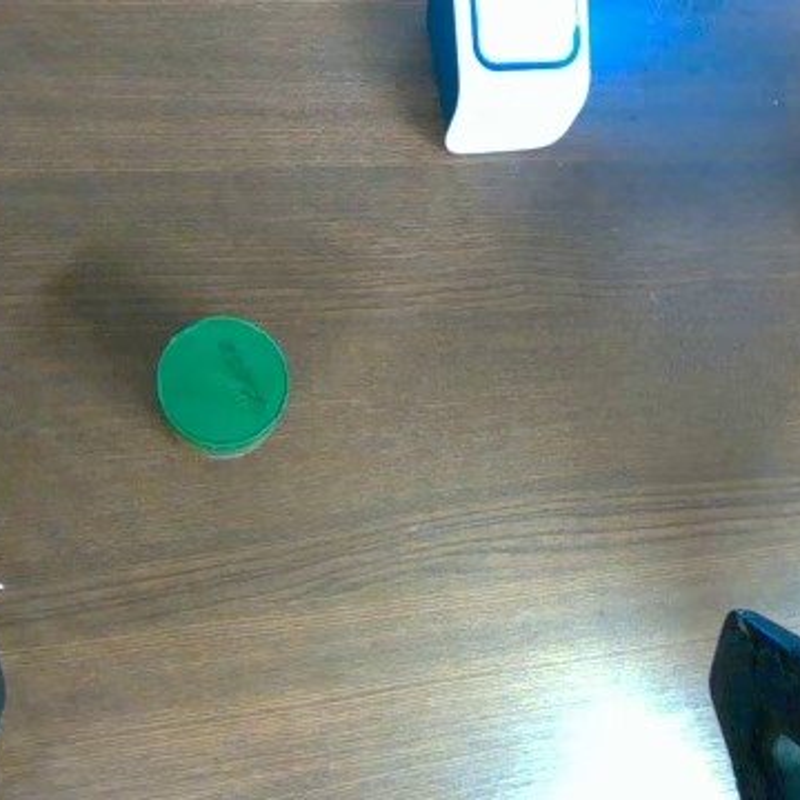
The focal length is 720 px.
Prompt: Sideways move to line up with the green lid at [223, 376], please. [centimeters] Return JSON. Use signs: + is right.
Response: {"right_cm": -6.9}

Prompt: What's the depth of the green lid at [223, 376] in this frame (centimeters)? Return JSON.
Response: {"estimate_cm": 36.3}

